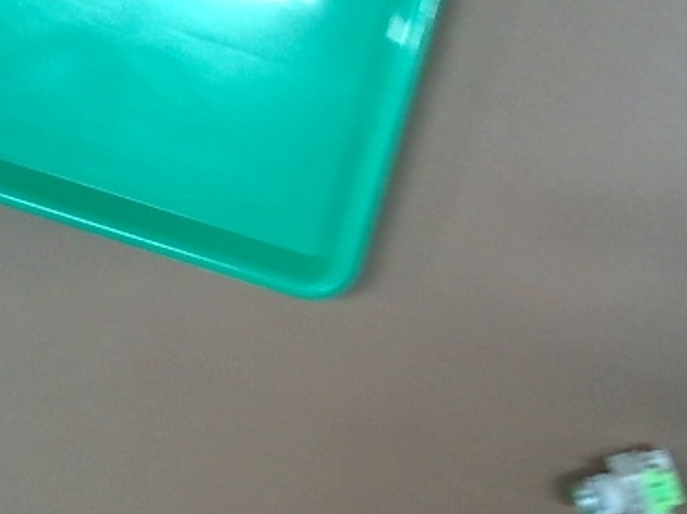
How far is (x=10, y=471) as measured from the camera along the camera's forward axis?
0.528 metres

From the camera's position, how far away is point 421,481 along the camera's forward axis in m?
0.486

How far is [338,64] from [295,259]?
119 millimetres

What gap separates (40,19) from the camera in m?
0.449

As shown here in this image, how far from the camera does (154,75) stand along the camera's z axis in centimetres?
44.7

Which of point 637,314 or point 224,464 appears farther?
point 224,464

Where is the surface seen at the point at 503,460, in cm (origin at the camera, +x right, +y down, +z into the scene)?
(10.8, 13.7, 47.5)

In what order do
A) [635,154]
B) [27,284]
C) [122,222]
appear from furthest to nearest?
1. [27,284]
2. [122,222]
3. [635,154]

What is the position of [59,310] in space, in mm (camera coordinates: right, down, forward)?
(-185, 36, 492)

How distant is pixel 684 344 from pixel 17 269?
1.409 feet

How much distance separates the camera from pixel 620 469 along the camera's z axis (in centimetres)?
44.8

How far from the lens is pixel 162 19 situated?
0.438 metres

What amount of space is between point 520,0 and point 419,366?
22.8 cm

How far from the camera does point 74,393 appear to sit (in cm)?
50.6

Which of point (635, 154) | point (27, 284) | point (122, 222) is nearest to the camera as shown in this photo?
point (635, 154)

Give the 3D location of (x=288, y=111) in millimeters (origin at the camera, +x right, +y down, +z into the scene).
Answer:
(-32, -85, 439)

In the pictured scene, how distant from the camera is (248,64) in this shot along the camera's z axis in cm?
43.7

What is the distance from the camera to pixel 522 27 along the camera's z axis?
408mm

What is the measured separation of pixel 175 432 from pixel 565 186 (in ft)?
1.000

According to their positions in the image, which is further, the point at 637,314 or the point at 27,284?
the point at 27,284

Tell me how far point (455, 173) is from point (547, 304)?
10.1cm

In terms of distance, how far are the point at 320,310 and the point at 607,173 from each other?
0.641 feet

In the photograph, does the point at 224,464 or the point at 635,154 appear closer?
the point at 635,154
